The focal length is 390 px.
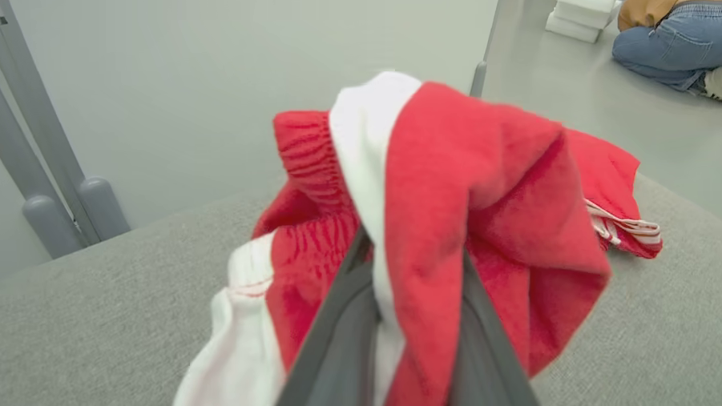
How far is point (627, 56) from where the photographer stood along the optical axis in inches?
69.64

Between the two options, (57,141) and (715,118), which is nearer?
(57,141)

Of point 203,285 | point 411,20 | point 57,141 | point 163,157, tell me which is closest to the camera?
point 203,285

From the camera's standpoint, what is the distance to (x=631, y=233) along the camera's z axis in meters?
0.339

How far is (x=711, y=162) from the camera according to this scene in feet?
4.117

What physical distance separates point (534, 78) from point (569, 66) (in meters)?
0.308

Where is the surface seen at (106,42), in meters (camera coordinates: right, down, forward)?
(-0.329, -0.209, 0.516)

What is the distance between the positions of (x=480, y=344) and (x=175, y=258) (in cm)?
32.2

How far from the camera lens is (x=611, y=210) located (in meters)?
0.363

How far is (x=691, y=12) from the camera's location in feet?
4.785

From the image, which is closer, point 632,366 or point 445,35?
point 632,366

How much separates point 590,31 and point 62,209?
2419 mm

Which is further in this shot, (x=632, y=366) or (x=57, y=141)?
(x=57, y=141)

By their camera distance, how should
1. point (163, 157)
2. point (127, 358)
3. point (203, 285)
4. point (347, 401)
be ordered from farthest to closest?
point (163, 157) → point (203, 285) → point (127, 358) → point (347, 401)

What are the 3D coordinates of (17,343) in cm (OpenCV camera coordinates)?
(-23.1, 9.5, 27.3)

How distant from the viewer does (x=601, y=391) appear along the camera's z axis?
25.7 cm

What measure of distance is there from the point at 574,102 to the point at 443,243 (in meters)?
1.812

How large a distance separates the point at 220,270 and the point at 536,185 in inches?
11.30

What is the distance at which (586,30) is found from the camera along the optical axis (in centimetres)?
201.3

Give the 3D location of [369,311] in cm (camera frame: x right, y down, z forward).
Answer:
(0.2, 2.0, 7.2)

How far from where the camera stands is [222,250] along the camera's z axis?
340 mm

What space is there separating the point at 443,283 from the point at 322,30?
2.354 feet

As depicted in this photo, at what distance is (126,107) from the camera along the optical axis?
0.575m
